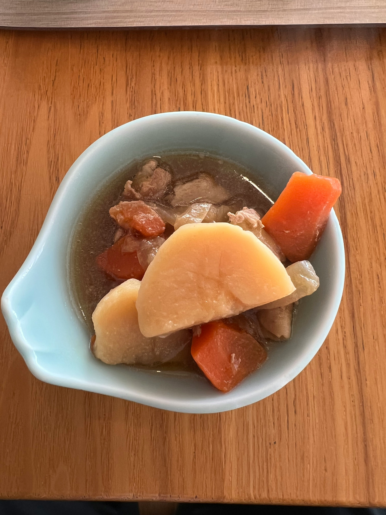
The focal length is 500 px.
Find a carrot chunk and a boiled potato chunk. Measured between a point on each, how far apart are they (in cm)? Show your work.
Carrot chunk: pixel (301, 213), depth ≈ 24.2 cm
Boiled potato chunk: pixel (207, 278), depth ≈ 21.3 cm
Offset across the image ≈ 5.5 cm
Depth offset = 24.2 - 21.3 = 2.9 cm
Total distance = sqrt(offset across the image^2 + depth offset^2) = sqrt(5.5^2 + 2.9^2) = 6.2 cm
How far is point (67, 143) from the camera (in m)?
0.304
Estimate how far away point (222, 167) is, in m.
0.278
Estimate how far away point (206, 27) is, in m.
0.327
